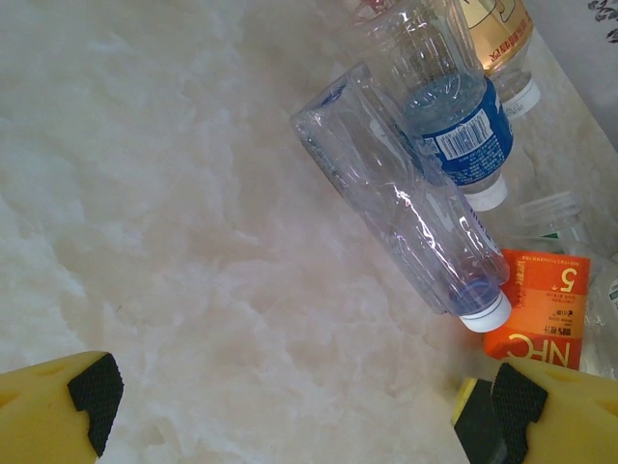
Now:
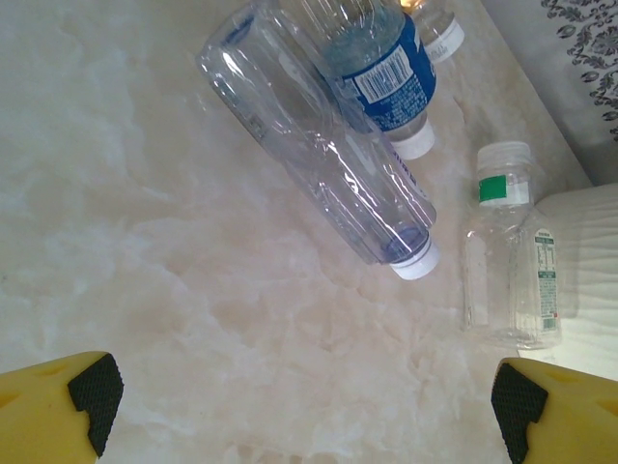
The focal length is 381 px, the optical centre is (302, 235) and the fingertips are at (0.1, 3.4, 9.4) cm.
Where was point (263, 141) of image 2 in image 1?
[343, 192]
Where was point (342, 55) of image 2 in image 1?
[425, 116]
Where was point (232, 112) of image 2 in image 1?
[318, 165]
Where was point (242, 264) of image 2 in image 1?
[318, 306]
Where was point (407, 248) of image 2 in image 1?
[477, 301]
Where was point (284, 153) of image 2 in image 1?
[361, 203]
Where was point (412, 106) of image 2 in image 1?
[490, 164]
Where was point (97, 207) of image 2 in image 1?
[197, 247]
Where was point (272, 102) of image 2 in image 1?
[356, 158]
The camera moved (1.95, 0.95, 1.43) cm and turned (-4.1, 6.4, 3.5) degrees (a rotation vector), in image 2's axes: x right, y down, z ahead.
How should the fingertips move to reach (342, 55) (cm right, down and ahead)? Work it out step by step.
Same point in image 1: (425, 116)
Lens distortion: small
With the camera's turn undone = (425, 116) rotated by (4.1, -6.4, -3.5) degrees = (374, 83)
Disparity in x = 374 − 342 = 32 px
Pixels from centre = 374 − 302 = 72 px
Depth = (focal length × move right − pixels from centre × move ahead) ÷ disparity = (381 × 1.95 − 72 × 1.43) ÷ 32 = (742.95 − 102.96) ÷ 32 = 639.99 ÷ 32 = 20.0 cm
Right of the camera = (x − centre x) × depth ÷ focal length = (342 − 302) × 20.0 ÷ 381 = 2.1 cm
Down from the camera = (y − centre y) × depth ÷ focal length = (55 − 235) × 20.0 ÷ 381 = -9.4 cm
Offset = (right, down, depth) − fingertips = (2.1, -9.4, 20.0) − (0.1, 3.4, 9.4) = (2.0, -12.8, 10.6) cm
Is that point where the fingertips would close? no
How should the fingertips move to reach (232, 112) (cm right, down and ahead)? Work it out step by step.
Same point in image 1: (318, 165)
Lens distortion: small
With the camera's turn undone = (318, 165) rotated by (4.1, -6.4, -3.5) degrees = (270, 137)
Disparity in x = 270 − 232 = 38 px
Pixels from centre = 270 − 302 = -32 px
Depth = (focal length × move right − pixels from centre × move ahead) ÷ disparity = (381 × 1.95 − (-32) × 1.43) ÷ 38 = (742.95 − (-45.76)) ÷ 38 = 788.71 ÷ 38 = 20.8 cm
Right of the camera = (x − centre x) × depth ÷ focal length = (232 − 302) × 20.8 ÷ 381 = -3.8 cm
Down from the camera = (y − centre y) × depth ÷ focal length = (112 − 235) × 20.8 ÷ 381 = -6.7 cm
Offset = (right, down, depth) − fingertips = (-3.8, -6.7, 20.8) − (0.1, 3.4, 9.4) = (-3.9, -10.1, 11.4) cm
Is that point where the fingertips would close? no
